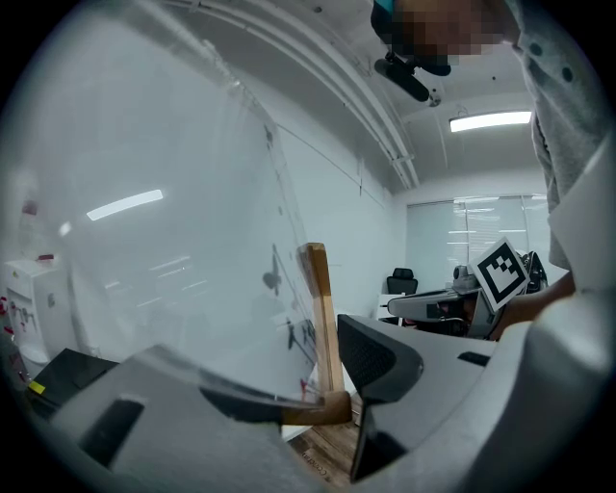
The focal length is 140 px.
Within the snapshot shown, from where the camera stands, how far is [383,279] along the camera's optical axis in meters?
2.351

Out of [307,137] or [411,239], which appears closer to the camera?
[307,137]

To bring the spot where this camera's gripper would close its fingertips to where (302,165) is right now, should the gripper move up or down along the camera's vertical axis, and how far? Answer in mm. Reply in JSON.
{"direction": "up", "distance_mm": 743}

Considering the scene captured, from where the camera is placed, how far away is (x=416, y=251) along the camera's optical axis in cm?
229.2

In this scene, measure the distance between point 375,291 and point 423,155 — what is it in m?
2.937

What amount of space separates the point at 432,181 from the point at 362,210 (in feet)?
6.153

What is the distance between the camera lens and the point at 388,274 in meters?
2.515

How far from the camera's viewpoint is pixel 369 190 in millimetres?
1976

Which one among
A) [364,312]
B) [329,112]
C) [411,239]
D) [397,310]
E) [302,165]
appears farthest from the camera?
[411,239]

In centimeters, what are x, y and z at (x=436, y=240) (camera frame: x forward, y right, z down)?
(205.6, 222.8, -11.2)

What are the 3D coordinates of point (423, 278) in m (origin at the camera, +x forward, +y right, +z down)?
(2.109, 2.002, 0.559)

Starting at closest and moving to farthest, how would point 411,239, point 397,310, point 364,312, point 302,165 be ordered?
point 397,310, point 302,165, point 364,312, point 411,239

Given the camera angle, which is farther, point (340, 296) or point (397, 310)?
point (340, 296)

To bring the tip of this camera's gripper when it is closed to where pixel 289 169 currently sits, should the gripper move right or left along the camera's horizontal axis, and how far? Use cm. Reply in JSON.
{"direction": "left", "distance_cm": 15.8}

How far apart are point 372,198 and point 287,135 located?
1522mm

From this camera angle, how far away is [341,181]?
1500 millimetres

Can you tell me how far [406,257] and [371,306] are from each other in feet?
3.873

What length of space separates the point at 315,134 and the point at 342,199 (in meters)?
0.735

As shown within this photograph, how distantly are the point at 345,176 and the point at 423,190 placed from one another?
1968 millimetres

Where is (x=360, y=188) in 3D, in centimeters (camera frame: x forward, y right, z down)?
(179.2, 68.7, -77.6)

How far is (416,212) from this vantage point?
2389 millimetres

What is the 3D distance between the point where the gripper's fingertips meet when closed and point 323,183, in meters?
1.374

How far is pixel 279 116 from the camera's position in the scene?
964 mm

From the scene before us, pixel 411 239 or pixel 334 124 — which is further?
pixel 411 239

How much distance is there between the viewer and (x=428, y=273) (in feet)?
6.763

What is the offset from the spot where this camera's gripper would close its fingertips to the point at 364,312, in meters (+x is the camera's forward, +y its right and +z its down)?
(1.784, 0.785, 0.886)

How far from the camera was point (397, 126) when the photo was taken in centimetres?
175.3
